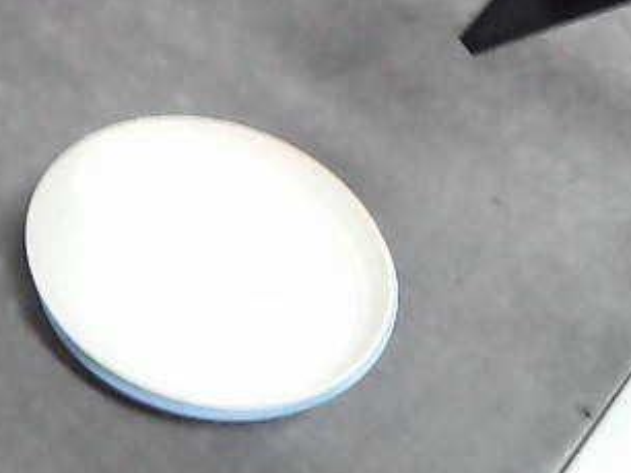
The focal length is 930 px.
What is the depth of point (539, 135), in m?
0.654
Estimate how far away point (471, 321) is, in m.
0.549
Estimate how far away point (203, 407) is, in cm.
46.8
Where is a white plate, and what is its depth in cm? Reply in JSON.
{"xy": [213, 265], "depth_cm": 52.8}
